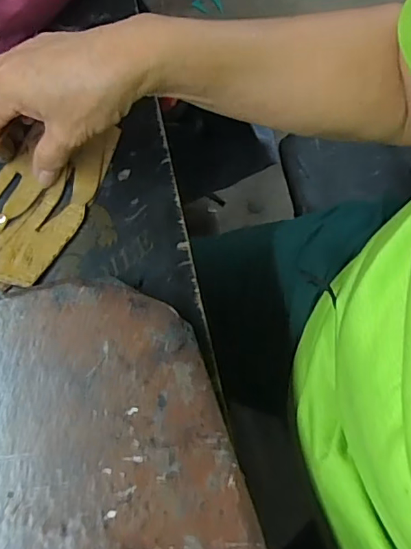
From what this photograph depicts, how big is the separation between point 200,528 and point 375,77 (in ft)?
0.907

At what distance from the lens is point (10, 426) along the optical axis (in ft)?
0.932

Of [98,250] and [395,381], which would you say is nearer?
[395,381]

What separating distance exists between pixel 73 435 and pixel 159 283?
104mm

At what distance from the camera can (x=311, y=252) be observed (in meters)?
0.463

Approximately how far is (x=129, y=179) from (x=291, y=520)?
725 mm

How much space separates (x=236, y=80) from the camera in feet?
0.972

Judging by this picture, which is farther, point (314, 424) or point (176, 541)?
point (314, 424)

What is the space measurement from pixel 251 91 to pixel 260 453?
747 mm

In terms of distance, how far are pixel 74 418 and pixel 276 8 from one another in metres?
1.365

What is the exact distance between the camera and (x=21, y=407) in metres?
0.287

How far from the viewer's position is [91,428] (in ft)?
0.935

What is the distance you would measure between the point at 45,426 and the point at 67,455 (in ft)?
0.066

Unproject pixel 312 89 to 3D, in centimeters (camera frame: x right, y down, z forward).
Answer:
(6.6, -11.6, 30.7)

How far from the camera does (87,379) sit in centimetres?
29.3

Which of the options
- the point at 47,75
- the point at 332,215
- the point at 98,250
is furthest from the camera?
the point at 332,215

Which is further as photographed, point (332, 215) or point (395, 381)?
point (332, 215)

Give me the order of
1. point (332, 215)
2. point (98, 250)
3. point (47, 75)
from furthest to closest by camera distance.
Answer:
point (332, 215), point (98, 250), point (47, 75)

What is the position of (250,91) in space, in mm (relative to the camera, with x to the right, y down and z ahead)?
(28, -115, 305)

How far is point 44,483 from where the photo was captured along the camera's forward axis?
277mm

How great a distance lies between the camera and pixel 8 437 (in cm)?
28.2

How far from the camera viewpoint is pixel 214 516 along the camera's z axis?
27.4cm

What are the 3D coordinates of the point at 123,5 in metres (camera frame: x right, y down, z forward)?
(-0.071, -0.233, 0.402)
